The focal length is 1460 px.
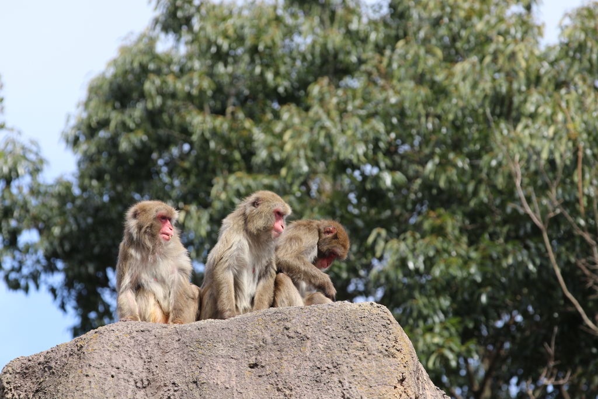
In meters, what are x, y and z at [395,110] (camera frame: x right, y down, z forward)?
(1.41, -1.30, 21.36)

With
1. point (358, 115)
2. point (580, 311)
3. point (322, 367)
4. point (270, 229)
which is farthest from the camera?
point (358, 115)

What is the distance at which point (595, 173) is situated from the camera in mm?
18969

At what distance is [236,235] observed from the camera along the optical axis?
423 inches

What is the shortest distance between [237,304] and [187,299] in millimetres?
408

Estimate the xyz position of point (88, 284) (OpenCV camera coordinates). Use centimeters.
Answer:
(-363, 147, 2522)

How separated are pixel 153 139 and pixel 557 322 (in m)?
7.35

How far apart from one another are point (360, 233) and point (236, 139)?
108 inches

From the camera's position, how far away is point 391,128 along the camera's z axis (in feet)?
70.1

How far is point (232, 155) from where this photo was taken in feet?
75.5

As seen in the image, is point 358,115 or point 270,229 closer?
point 270,229

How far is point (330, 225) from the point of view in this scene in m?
12.0

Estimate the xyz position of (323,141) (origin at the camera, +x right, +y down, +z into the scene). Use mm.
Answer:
(339, -798, 20000)

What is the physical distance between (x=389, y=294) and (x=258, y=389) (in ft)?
41.9

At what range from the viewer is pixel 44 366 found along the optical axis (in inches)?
336

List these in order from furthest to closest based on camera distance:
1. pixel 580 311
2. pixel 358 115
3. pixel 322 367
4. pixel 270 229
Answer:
1. pixel 358 115
2. pixel 580 311
3. pixel 270 229
4. pixel 322 367

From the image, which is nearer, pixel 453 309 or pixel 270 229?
pixel 270 229

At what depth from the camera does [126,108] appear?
24.9 metres

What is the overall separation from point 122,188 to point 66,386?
16.3 metres

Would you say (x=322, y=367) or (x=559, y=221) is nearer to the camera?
(x=322, y=367)

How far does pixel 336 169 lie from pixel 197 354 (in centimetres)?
1245

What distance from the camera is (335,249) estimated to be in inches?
468

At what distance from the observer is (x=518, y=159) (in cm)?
1989
